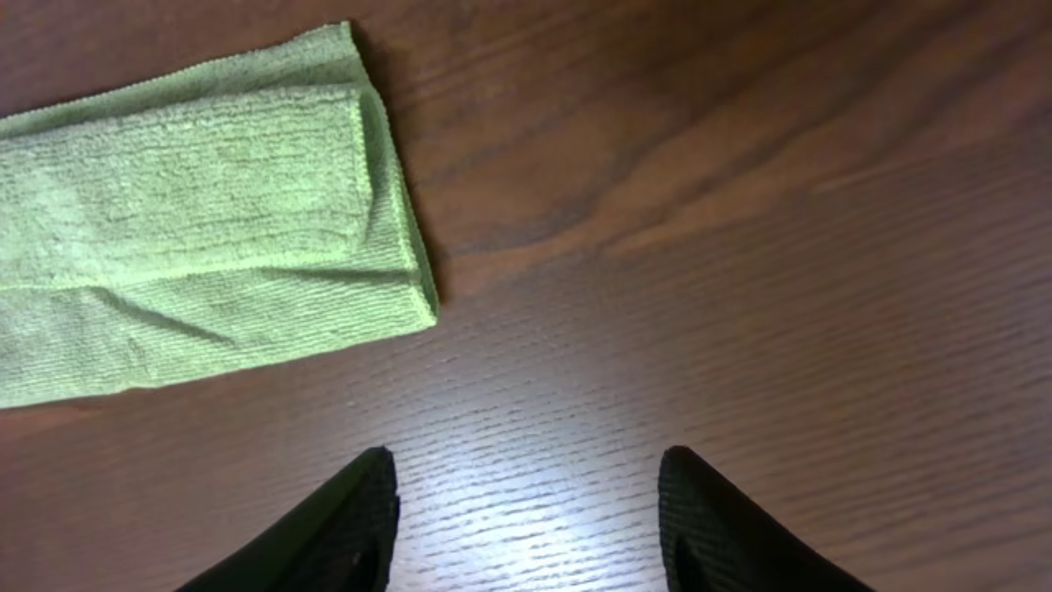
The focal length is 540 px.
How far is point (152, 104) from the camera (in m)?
0.220
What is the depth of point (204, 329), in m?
0.232
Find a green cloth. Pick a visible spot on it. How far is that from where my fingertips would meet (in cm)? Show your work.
Where the fingertips would meet: at (520, 490), depth ≈ 9.5 cm
Green cloth: at (214, 252), depth ≈ 22.3 cm
Ahead = object depth − fingertip depth = 22.3 − 9.5 = 12.8 cm
Right of the fingertips ≈ -12.9 cm
Down from the fingertips ≈ -5.2 cm
Distance = √(ahead² + right² + down²) = √(12.8² + (-12.9)² + (-5.2)²) = 18.9 cm
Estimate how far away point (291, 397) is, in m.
0.232
